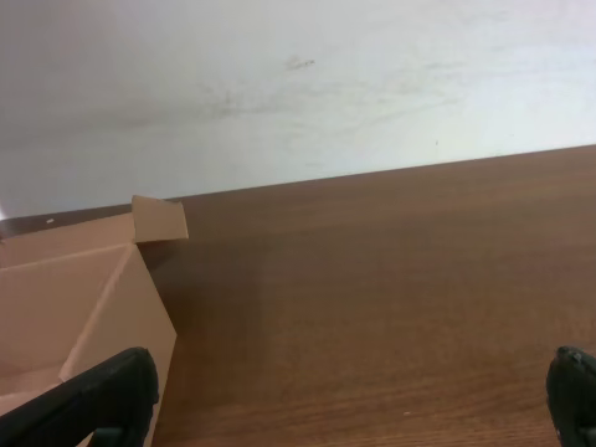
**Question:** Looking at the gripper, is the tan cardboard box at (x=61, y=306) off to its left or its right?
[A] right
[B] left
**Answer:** B

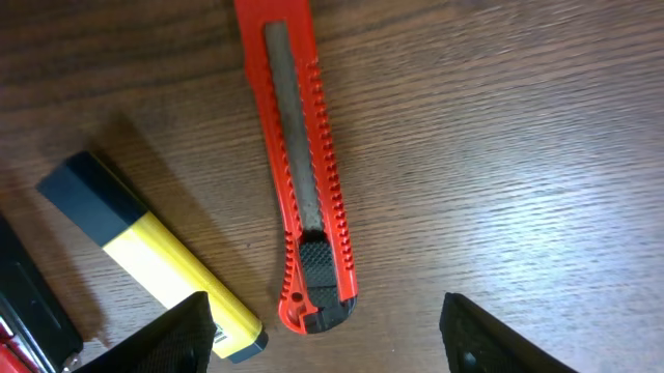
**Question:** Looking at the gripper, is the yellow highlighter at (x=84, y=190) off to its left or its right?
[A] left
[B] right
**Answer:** A

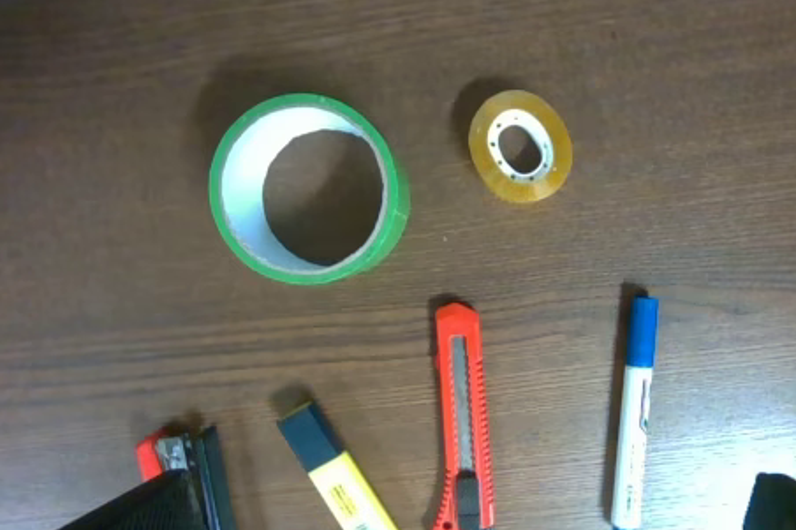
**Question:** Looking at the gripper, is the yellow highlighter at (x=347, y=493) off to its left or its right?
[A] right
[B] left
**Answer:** B

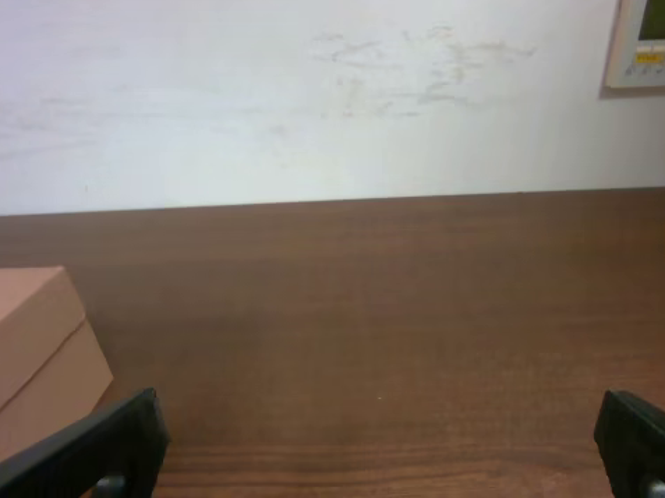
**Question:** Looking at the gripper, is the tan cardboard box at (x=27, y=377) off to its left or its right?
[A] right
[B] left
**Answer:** B

